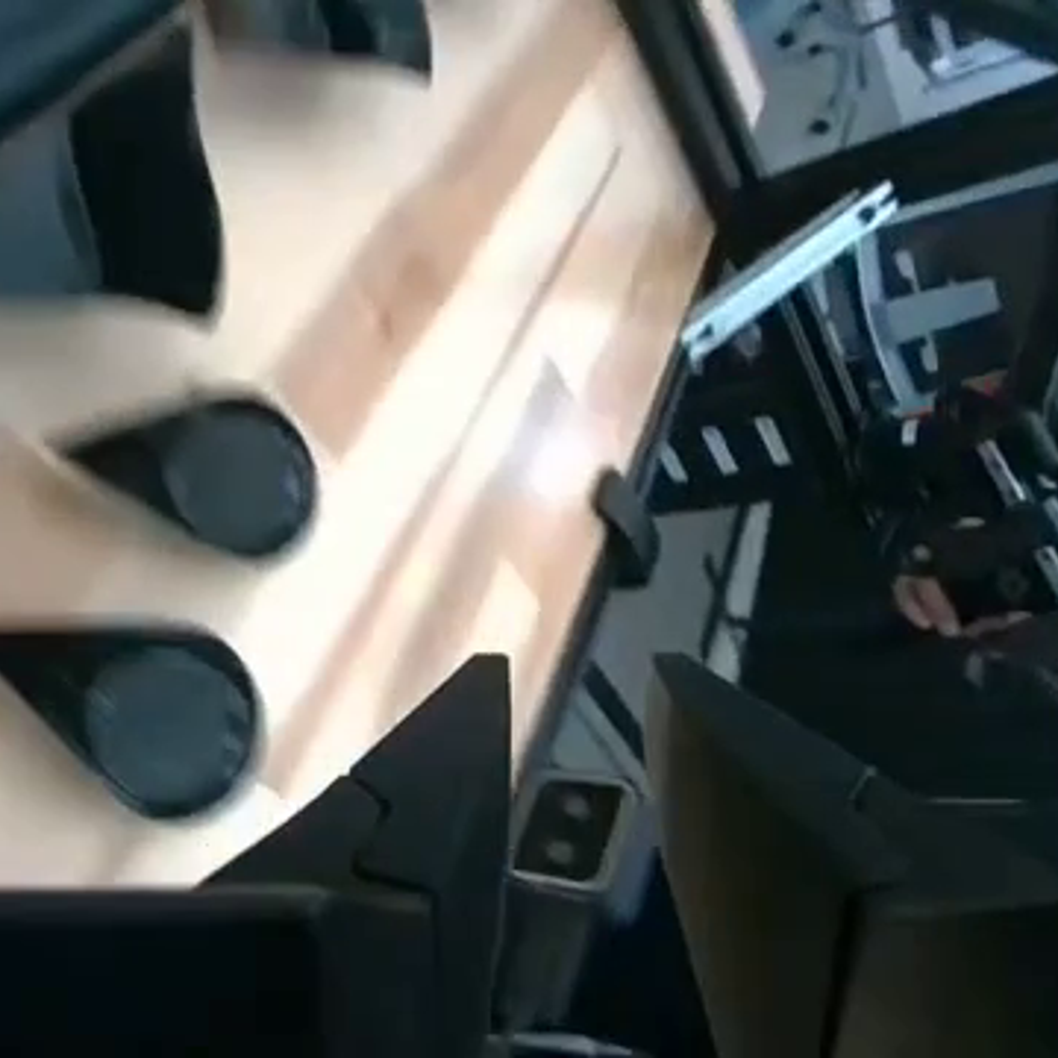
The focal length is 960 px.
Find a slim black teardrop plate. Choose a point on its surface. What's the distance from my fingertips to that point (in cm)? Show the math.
Where the fingertips would meet: at (585, 705), depth ≈ 11.0 cm
Slim black teardrop plate: at (142, 692), depth ≈ 23.8 cm
Ahead = object depth − fingertip depth = 23.8 − 11.0 = 12.8 cm
Right of the fingertips ≈ -9.9 cm
Down from the fingertips ≈ 1.9 cm
Straight-line distance = √(ahead² + right² + down²) = √(12.8² + (-9.9)² + 1.9²) = 16.3 cm
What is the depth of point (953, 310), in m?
2.135
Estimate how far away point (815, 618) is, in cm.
252.5
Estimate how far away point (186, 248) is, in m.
0.243
